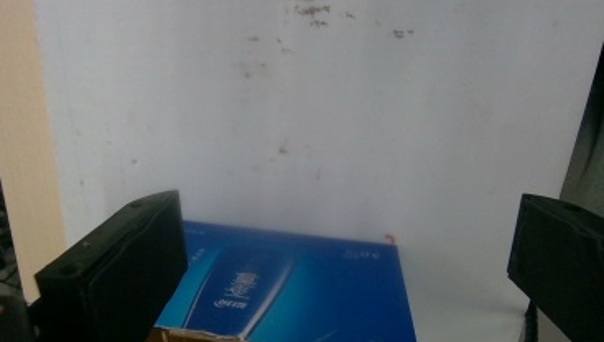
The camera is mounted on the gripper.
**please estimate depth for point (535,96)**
30.0 centimetres.

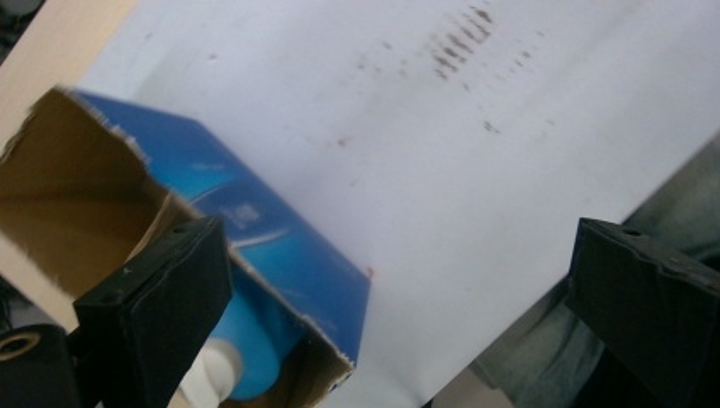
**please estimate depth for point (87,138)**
27.3 centimetres.

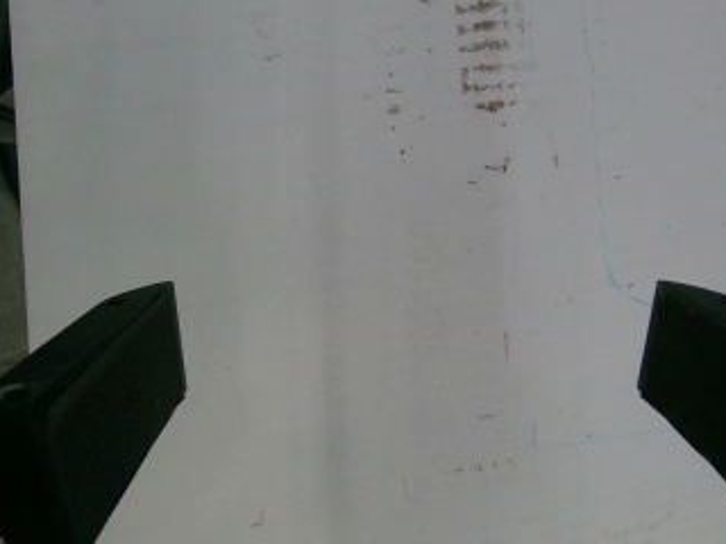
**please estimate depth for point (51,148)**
23.7 centimetres.

